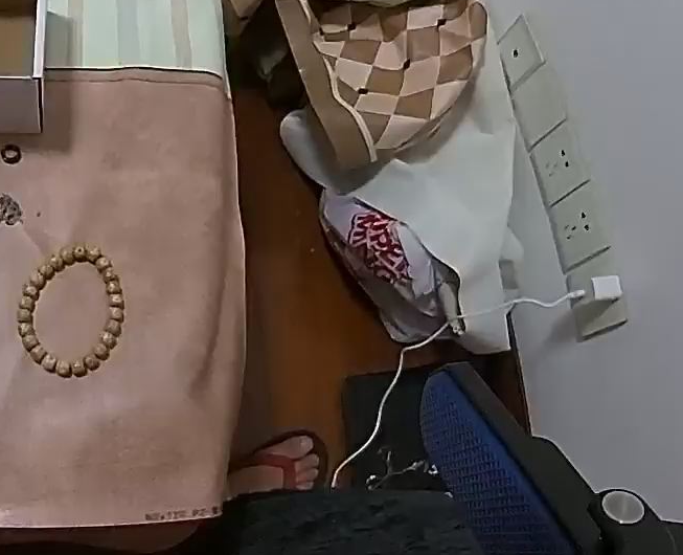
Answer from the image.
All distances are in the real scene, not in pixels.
How far off is point (x=64, y=249) from point (x=556, y=349)?
Close to 69.6 centimetres.
Find which of point (x=30, y=79) and point (x=419, y=72) lies farther from the camera.
My answer is point (x=419, y=72).
Let me know the depth of point (x=39, y=529).
Roughly 33.5 centimetres from the viewpoint.
camera to point (x=10, y=531) distance pls
Point (x=10, y=531) sits about 32.8 centimetres away.
Would you say point (x=64, y=249) is behind point (x=556, y=349), depth-wise, from the camera's view? Answer yes or no.
No
Give me the range from the camera to point (x=293, y=276).
Estimated at 93.8 centimetres.
What distance separates point (x=293, y=276) from point (x=419, y=72)?
About 33.9 centimetres.
